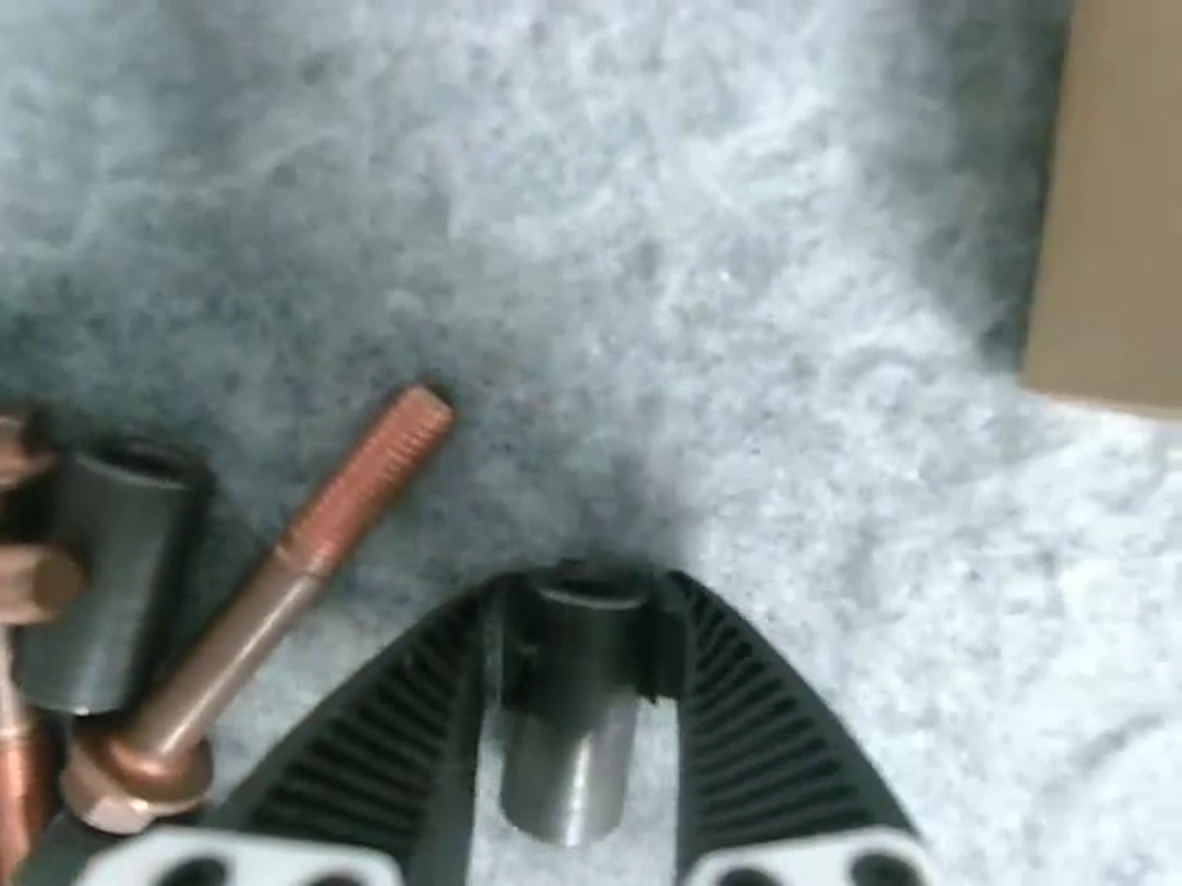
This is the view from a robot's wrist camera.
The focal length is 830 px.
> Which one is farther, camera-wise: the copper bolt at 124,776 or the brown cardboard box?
the copper bolt
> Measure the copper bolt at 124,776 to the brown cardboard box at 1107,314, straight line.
13.4 cm
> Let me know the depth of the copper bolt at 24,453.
10.7 cm
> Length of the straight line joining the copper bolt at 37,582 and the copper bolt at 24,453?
1.9 cm
